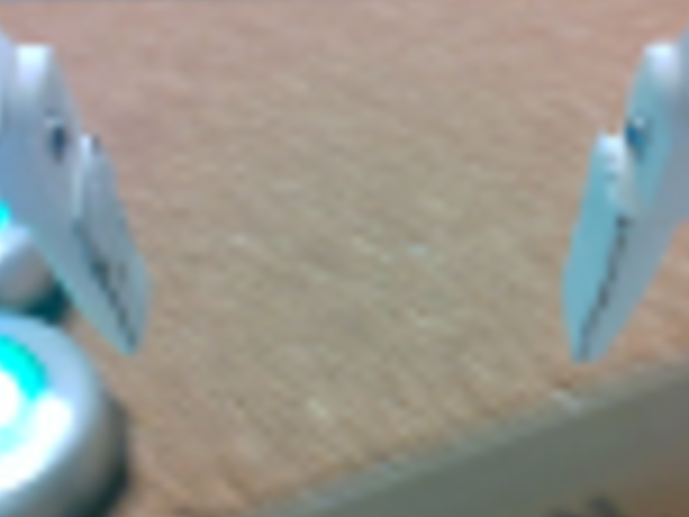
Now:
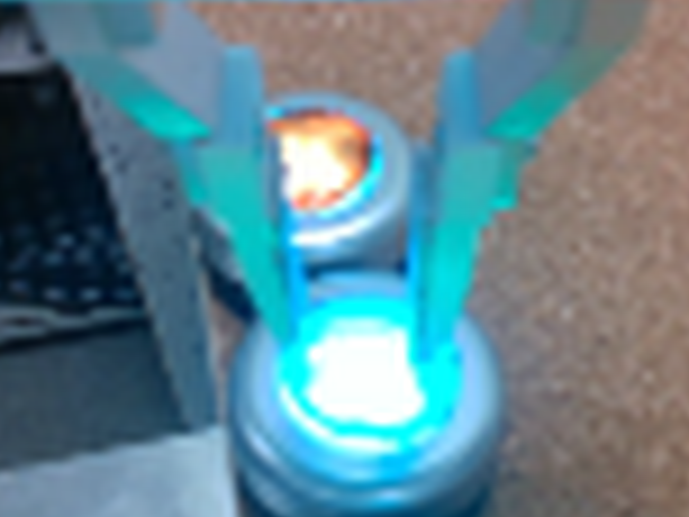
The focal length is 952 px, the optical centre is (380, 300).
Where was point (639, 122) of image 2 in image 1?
[233, 80]
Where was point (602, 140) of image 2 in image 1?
[203, 94]
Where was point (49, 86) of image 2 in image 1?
out of view
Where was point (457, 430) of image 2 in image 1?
[6, 239]
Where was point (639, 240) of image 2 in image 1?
[221, 150]
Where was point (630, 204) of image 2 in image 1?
[218, 129]
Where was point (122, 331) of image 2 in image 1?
out of view
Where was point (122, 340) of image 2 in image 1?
out of view
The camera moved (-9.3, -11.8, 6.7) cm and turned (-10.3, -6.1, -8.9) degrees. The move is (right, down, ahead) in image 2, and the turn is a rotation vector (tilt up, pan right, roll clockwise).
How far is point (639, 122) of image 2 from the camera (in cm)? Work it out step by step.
In image 1: (233, 80)
Lens distortion: small
Without the rotation = (233, 80) rotated by (10.3, 6.1, 8.9) degrees = (381, -120)
Shift in x = 381 - 639 = -258 px
Pixels from centre = 381 - 380 = 1 px
Depth = (focal length · move right - pixels from centre · move ahead) / shift = (952 · (-9.3) - 1 · 6.7) / (-258) = (-8853.6 - 6.7) / (-258) = -8860.3 / (-258) = 34.3 cm
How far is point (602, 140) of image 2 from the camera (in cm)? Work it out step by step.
In image 1: (203, 94)
Lens distortion: small
Without the rotation = (203, 94) rotated by (10.3, 6.1, 8.9) degrees = (348, -109)
Shift in x = 348 - 602 = -254 px
Pixels from centre = 348 - 380 = -32 px
Depth = (focal length · move right - pixels from centre · move ahead) / shift = (952 · (-9.3) - (-32) · 6.7) / (-254) = (-8853.6 - (-214.4)) / (-254) = -8639.2 / (-254) = 34.0 cm
